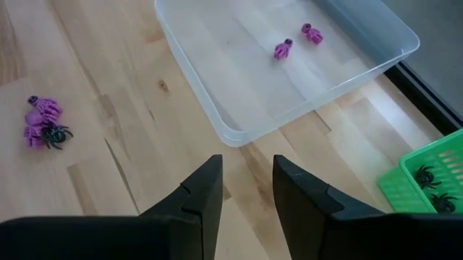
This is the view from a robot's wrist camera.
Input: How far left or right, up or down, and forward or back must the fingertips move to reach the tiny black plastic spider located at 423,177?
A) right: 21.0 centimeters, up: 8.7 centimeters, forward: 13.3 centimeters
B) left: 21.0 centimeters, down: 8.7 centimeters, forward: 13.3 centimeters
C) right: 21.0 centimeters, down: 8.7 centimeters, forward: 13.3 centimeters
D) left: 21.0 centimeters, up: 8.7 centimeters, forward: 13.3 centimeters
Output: C
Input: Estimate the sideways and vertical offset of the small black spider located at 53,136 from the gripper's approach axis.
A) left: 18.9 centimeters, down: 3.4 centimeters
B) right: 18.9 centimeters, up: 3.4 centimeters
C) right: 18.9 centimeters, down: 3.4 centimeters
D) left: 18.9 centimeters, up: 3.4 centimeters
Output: A
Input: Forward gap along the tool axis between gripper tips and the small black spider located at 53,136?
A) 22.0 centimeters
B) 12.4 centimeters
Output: B
